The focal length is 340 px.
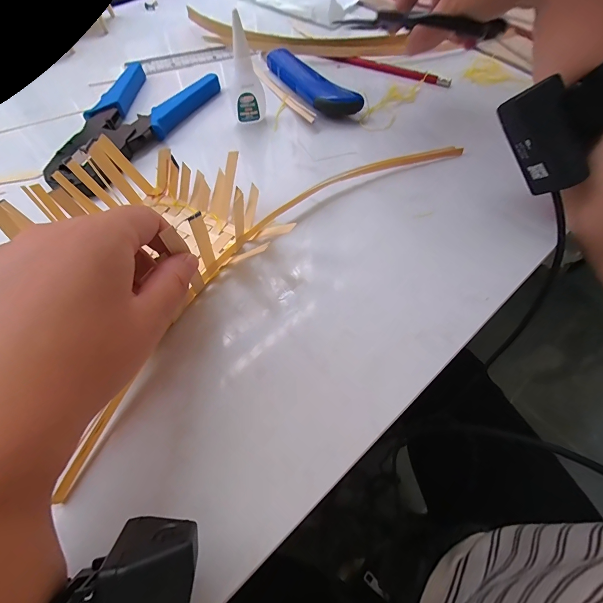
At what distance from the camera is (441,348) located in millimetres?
212

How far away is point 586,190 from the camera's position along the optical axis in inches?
9.04

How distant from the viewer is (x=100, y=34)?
42.8 cm

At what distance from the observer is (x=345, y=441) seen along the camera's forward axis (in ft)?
0.613

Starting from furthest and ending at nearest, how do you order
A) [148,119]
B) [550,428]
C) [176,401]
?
[550,428] → [148,119] → [176,401]

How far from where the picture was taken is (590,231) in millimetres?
241

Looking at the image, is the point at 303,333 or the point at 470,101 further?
the point at 470,101

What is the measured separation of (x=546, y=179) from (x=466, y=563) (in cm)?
40.6

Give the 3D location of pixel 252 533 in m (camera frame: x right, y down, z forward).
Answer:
(-0.024, 0.112, 0.162)

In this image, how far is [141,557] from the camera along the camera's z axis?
11.6 centimetres

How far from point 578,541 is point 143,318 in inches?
15.30

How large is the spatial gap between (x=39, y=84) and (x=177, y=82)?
154 mm

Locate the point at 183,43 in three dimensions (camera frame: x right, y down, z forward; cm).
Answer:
(-14.3, -31.2, 40.8)

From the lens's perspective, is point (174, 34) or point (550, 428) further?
point (550, 428)

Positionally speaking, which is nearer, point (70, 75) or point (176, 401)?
point (176, 401)

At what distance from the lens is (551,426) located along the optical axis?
102.9 cm

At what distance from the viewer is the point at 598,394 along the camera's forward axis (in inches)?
40.22

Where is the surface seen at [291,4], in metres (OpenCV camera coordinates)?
(-0.014, -0.388, 0.440)

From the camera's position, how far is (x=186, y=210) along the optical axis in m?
0.272

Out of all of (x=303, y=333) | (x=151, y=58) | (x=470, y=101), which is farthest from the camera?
(x=151, y=58)

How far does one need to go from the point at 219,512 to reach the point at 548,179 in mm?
289

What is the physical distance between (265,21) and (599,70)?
429mm

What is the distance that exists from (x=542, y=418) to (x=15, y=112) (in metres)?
1.375
